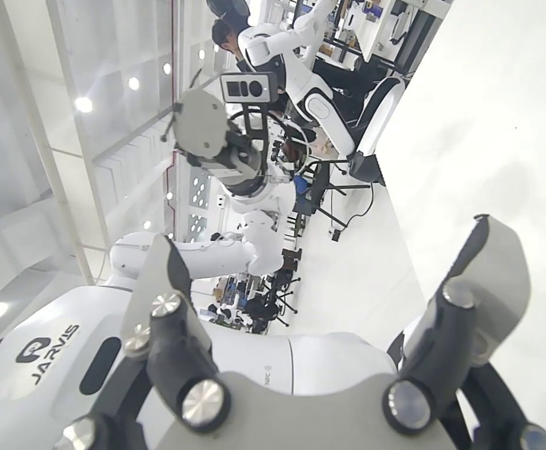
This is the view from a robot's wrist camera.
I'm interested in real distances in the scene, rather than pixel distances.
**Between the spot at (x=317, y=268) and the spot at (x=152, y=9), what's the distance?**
4.864 meters.

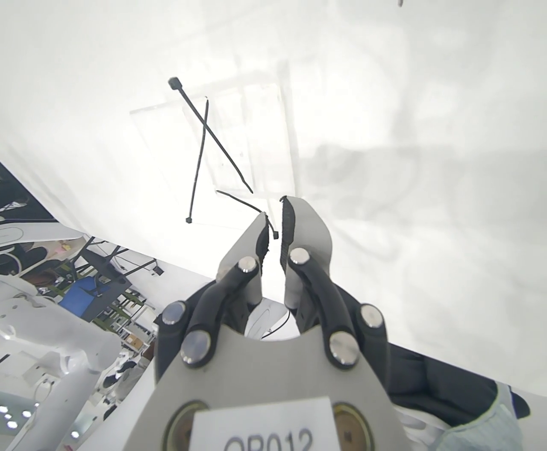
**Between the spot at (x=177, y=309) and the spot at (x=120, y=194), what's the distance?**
0.308 meters.

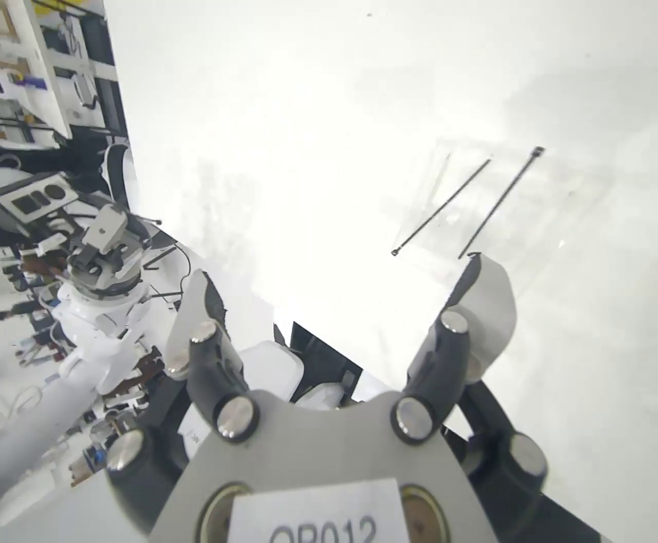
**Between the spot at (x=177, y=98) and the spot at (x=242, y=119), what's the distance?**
0.166 meters.

